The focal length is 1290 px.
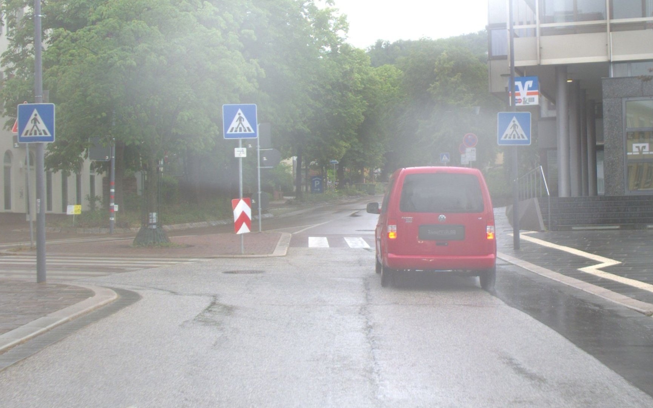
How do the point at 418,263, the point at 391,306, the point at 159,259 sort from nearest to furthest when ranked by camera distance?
the point at 391,306
the point at 418,263
the point at 159,259

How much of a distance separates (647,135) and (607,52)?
503 centimetres

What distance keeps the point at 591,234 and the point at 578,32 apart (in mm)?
19674

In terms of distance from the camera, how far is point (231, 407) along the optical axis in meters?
8.93

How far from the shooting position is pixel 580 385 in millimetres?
10074

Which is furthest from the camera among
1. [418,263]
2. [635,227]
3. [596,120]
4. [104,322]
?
[596,120]

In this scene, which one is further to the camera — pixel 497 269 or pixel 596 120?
pixel 596 120

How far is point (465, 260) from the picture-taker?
18458 mm

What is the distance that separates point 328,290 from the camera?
18.9 metres

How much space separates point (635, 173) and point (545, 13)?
1520cm

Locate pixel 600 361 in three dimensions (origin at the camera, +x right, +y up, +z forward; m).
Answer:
(2.42, -1.38, 11.41)

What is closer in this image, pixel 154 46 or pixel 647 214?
pixel 154 46

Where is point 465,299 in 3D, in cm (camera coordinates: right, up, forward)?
(192, -130, 1781)

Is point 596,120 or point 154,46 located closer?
point 154,46

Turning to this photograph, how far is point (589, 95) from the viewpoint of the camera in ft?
173

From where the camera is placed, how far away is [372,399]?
9.37 metres

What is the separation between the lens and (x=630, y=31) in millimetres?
45877

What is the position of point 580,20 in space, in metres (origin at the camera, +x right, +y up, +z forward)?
(10.21, 7.34, 52.08)

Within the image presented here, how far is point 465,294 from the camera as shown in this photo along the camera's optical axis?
18.5 m

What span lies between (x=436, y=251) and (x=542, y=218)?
18719 mm

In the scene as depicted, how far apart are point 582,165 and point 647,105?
6.31 metres

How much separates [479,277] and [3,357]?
369 inches

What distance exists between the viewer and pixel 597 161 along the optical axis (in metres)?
56.1
